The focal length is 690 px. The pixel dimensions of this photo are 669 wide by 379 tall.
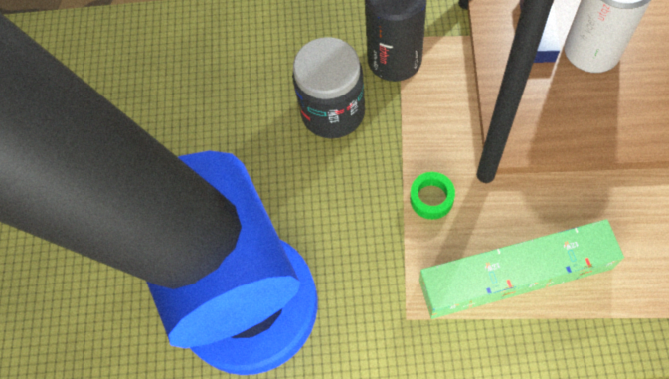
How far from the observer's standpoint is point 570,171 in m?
0.747

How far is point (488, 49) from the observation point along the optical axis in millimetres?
799

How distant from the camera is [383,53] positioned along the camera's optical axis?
2.490 ft

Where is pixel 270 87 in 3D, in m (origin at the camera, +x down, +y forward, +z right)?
(-0.122, 0.820, -0.075)

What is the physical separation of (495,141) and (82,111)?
43.6 cm

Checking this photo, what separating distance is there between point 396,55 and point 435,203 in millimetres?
169

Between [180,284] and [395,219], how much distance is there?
0.313 m

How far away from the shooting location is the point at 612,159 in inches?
28.77

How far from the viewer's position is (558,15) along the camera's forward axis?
0.811 m

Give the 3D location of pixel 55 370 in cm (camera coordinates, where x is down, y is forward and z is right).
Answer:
(18.0, 70.2, -27.8)

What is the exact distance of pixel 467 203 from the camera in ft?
2.430

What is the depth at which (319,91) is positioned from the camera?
696mm

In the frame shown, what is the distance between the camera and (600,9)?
68.3 cm

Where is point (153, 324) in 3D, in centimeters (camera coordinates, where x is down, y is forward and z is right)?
(13.8, 71.4, -18.4)

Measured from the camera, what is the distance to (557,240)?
2.215ft
